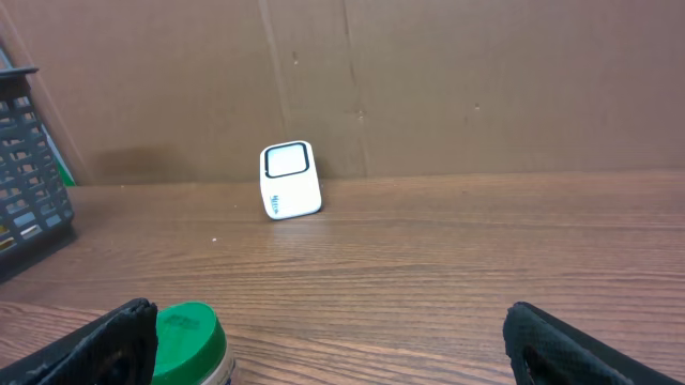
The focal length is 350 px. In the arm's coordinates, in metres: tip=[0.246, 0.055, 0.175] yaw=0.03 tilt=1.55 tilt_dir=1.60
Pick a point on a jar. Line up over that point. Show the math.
Jar: at (187, 341)
Going straight down, the gripper lands: below the picture
Error right in the picture ≈ -0.121 m
Error up in the picture ≈ 0.097 m
Picture right, in the arm's axes = (cos(yaw), sin(yaw)) = (cos(0.03), sin(0.03)) = (1.000, 0.030)
Picture up, in the arm's axes = (-sin(yaw), cos(yaw)) = (-0.030, 1.000)
Move = error right * picture right + error up * picture up = -0.121 * (1.000, 0.030) + 0.097 * (-0.030, 1.000) = (-0.124, 0.093) m
New position = tip + move = (0.246, 0.055) + (-0.124, 0.093) = (0.122, 0.148) m
Length of the move = sqrt((-0.124)^2 + 0.093^2) = 0.155 m
Already lined up (within 0.02 m)? 0.155 >= 0.02, so no
